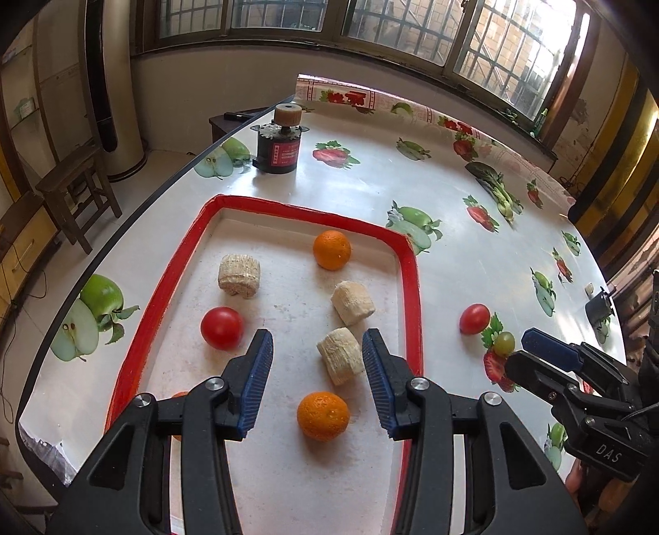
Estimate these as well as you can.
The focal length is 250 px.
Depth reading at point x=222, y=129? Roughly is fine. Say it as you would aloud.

Thirty-seven inches.

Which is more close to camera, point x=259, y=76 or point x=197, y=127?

Point x=259, y=76.

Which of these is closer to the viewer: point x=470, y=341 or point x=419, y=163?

Point x=470, y=341.

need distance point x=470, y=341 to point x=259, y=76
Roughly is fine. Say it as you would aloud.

Fifty-nine inches.

